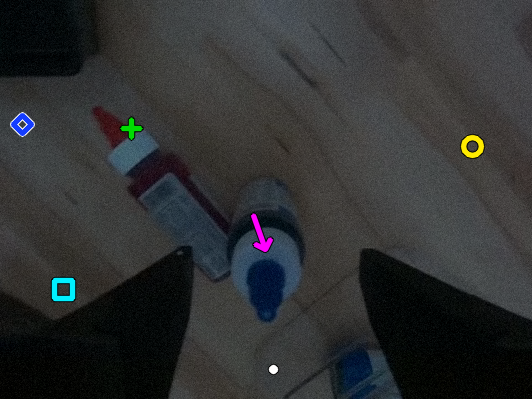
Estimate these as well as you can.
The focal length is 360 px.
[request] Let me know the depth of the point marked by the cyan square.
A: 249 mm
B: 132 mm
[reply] A
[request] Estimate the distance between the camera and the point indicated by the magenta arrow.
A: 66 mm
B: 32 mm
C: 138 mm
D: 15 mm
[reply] C
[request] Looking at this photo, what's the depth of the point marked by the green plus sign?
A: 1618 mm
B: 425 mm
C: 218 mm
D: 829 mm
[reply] C
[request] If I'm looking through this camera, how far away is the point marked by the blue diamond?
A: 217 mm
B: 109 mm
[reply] A
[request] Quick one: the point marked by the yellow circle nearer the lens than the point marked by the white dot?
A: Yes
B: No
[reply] A
